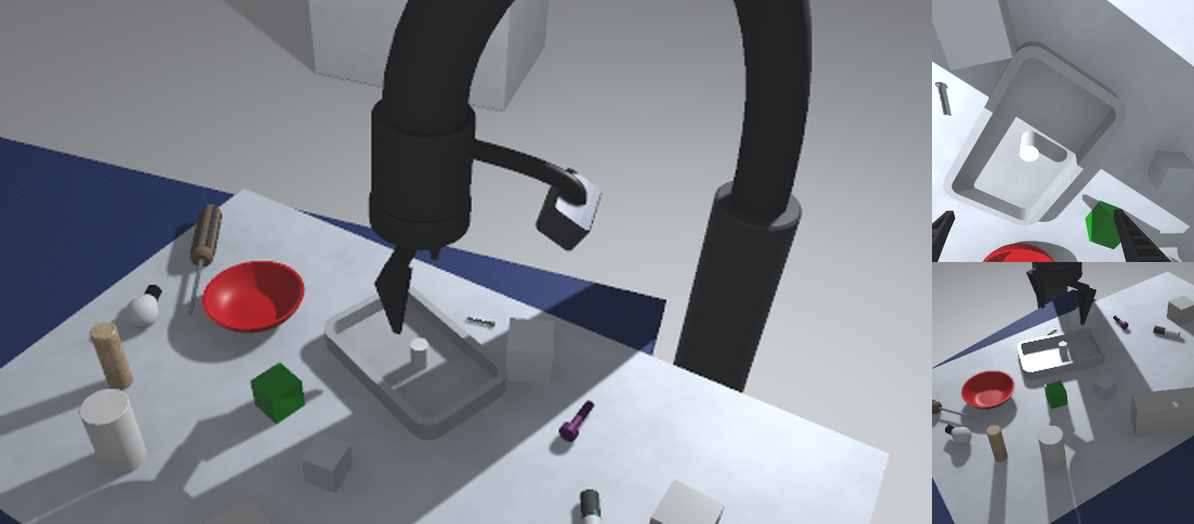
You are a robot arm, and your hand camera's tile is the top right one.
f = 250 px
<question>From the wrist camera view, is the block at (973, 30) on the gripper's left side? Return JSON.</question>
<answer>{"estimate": true}</answer>
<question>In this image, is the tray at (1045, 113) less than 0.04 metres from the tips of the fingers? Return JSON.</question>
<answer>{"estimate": false}</answer>
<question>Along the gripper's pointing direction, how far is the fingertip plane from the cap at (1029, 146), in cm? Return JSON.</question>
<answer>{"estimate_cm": 6.3}</answer>
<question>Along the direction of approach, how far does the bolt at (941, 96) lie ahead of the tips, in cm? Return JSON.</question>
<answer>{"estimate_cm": 8.3}</answer>
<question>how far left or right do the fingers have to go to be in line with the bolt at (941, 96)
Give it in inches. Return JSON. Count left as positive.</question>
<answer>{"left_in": 3.0}</answer>
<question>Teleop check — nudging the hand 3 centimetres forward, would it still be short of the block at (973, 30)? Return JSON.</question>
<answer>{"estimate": true}</answer>
